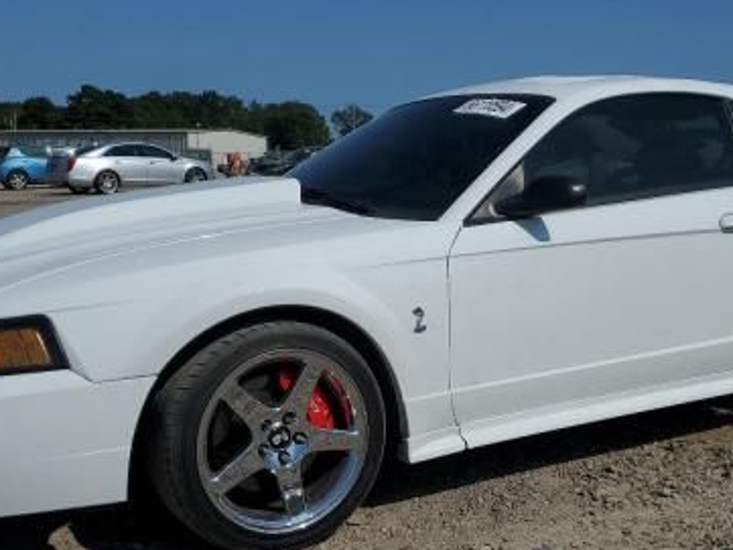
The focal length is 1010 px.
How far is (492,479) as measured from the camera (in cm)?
369

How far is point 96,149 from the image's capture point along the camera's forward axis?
91.0 feet

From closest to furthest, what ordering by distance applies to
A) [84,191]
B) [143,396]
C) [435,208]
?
1. [143,396]
2. [435,208]
3. [84,191]

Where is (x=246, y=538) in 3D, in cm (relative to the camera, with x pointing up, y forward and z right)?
(-79, 301, -36)

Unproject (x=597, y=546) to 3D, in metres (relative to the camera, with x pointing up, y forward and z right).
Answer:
(-0.85, 3.09, 0.72)

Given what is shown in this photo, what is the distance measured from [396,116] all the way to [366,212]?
930 mm

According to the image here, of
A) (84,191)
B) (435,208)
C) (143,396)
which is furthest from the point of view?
(84,191)

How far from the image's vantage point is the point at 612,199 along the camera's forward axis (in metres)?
3.67

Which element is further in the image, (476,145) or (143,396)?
(476,145)

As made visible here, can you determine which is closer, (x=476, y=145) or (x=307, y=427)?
(x=307, y=427)

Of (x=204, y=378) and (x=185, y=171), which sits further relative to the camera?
(x=185, y=171)

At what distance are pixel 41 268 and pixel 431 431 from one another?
1325 mm

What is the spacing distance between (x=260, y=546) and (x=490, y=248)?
120 cm

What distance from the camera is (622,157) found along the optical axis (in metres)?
3.81

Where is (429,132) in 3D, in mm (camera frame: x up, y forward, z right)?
(560, 3998, 250)

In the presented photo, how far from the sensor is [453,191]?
347 centimetres

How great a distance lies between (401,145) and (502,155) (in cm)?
60

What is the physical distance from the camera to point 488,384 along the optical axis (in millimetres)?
3353

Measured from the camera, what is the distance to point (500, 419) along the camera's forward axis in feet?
11.2

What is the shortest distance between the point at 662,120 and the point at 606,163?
1.30 ft

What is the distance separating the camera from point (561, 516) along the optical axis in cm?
333

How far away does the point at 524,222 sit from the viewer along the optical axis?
342 centimetres

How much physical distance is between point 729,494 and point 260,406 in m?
1.72
